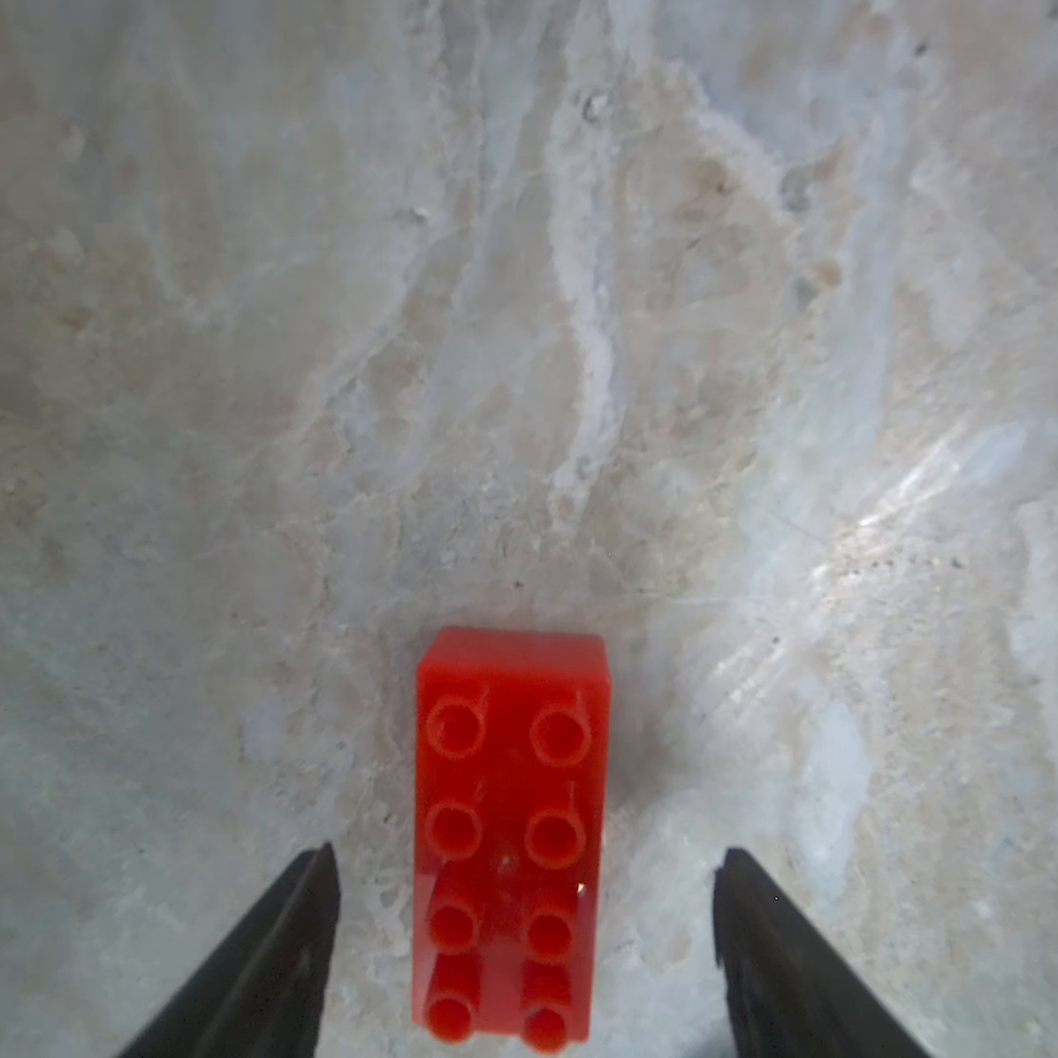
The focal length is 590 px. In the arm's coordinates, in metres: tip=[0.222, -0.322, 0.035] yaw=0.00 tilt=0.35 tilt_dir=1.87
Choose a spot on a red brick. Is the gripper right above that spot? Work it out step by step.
Red brick: pixel (510, 804)
Going straight down, the gripper lands at: (521, 870)
Gap right in the image ≈ -0.002 m
Gap up in the image ≈ 0.010 m
Image right, in the arm's axes = (cos(yaw), sin(yaw)) = (cos(0.00), sin(0.00)) = (1.000, 0.000)
Image up, in the arm's axes = (-sin(yaw), cos(yaw)) = (0.000, 1.000)
Move = gap right × image right + gap up × image up = -0.002 × (1.000, 0.000) + 0.010 × (0.000, 1.000) = (-0.002, 0.010) m
New position = tip + move = (0.222, -0.322) + (-0.002, 0.010) = (0.220, -0.312) m
Length of the move = √((-0.002)² + 0.010²) = 0.010 m
Lined up (within 0.02 m)? 0.010 < 0.02, so yes
